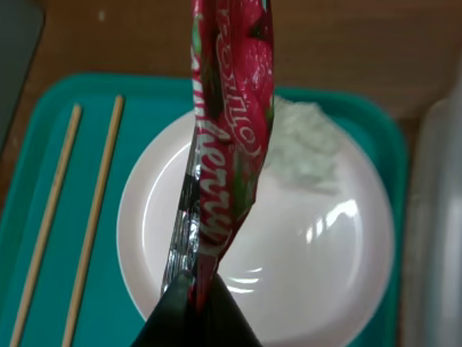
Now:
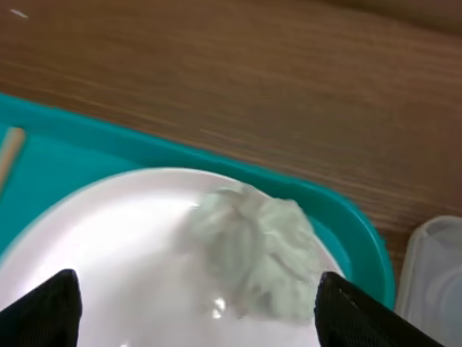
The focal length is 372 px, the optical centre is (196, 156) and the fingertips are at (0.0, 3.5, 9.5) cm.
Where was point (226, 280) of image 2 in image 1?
[269, 162]
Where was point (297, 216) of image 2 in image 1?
[314, 111]
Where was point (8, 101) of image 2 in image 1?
[108, 79]
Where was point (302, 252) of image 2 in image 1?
[319, 134]
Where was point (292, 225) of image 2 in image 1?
[310, 117]
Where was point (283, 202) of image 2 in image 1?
[305, 103]
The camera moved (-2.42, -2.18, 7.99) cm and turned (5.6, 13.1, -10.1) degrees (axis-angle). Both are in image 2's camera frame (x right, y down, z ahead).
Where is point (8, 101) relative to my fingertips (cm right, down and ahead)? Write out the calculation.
In image 1: (108, 79)
Lens distortion: small, but the point shifts too little to triangulate reliably
Estimated depth ≈ 21.8 cm
Right of the camera = (x - centre x) · depth / focal length = (8 - 196) · 21.8 / 372 = -11.0 cm
Down from the camera = (y - centre y) · depth / focal length = (101 - 156) · 21.8 / 372 = -3.2 cm
From the fingertips = (right, down, depth) - fingertips = (-11.0, -3.2, 21.8) - (0.0, 3.5, 9.5) = (-11.0, -6.7, 12.3) cm
Would the fingertips close on that exact spot? no
